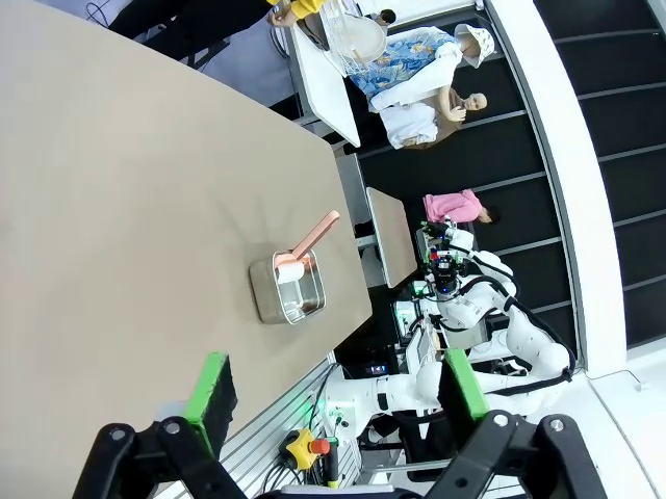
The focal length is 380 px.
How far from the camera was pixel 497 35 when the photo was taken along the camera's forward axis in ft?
10.340

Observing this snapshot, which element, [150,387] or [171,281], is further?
[171,281]

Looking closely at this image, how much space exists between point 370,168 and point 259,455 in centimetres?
346.0

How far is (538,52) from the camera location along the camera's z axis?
2.937 m

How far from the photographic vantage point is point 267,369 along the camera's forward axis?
23.92 inches

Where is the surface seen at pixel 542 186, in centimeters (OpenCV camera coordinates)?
(207.0, -67.5, 327.9)

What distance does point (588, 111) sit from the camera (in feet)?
9.295

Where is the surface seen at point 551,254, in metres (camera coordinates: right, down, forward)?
(2.187, -0.011, 3.345)

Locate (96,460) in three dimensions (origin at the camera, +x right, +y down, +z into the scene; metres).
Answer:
(-0.064, 0.056, 0.078)

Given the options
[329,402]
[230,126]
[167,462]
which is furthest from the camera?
[329,402]

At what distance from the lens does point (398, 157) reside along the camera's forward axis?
12.316 ft

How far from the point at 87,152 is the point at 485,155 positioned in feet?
12.071

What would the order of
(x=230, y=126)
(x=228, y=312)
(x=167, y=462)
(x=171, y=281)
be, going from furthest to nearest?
(x=230, y=126), (x=228, y=312), (x=171, y=281), (x=167, y=462)

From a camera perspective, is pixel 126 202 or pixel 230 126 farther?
pixel 230 126

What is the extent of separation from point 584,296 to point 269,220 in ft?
11.656

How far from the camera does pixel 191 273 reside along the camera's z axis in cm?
49.3

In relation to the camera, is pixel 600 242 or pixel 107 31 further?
pixel 600 242

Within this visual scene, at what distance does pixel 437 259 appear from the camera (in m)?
1.215

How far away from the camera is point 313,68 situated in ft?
4.280

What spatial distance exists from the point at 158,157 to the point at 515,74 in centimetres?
377.5

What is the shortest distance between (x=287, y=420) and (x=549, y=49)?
152.68 inches

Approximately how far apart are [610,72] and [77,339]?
4.223 metres

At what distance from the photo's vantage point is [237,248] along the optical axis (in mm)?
612
